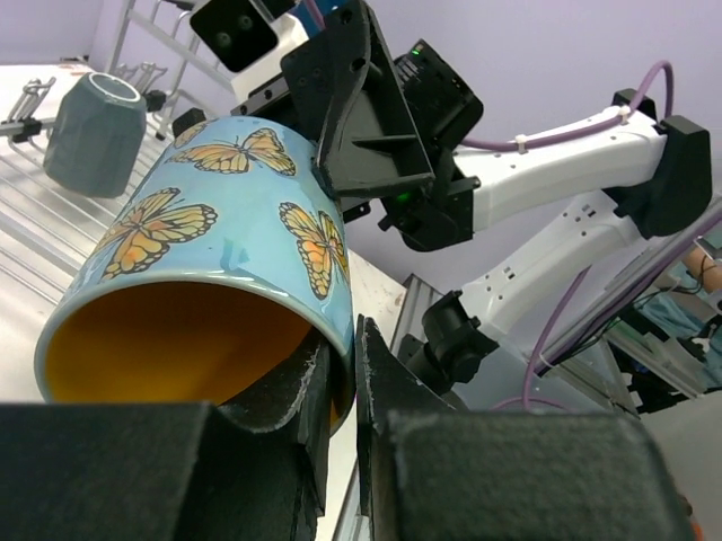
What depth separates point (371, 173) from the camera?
199 mm

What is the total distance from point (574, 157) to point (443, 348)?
25.0cm

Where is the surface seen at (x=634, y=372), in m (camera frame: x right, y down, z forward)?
(0.880, 0.326, 1.439)

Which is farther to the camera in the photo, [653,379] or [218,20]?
[653,379]

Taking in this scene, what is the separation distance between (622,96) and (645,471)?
0.472m

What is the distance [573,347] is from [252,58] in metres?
0.773

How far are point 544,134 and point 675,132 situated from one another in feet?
0.349

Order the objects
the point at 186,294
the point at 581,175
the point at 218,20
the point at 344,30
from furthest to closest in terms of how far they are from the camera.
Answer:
1. the point at 581,175
2. the point at 218,20
3. the point at 344,30
4. the point at 186,294

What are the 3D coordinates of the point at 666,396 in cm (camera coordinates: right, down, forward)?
(105.1, 43.1, 153.3)

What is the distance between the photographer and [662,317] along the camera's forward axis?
55.84 inches

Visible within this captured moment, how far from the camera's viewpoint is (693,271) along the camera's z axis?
814mm

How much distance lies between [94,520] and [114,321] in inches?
5.27

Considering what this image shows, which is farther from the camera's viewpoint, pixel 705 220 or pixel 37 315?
pixel 705 220

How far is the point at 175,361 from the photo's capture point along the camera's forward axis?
0.550ft

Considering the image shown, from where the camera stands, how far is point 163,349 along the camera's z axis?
165 mm

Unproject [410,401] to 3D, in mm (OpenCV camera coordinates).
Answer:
(8, 23, 80)

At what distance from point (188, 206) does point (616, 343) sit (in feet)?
4.832

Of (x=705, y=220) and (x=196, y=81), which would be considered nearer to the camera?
(x=705, y=220)

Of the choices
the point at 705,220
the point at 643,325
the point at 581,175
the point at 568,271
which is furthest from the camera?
the point at 643,325

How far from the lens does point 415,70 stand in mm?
295

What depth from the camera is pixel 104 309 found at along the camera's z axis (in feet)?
0.469

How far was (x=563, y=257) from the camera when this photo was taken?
0.462 meters

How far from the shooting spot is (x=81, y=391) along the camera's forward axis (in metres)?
0.136
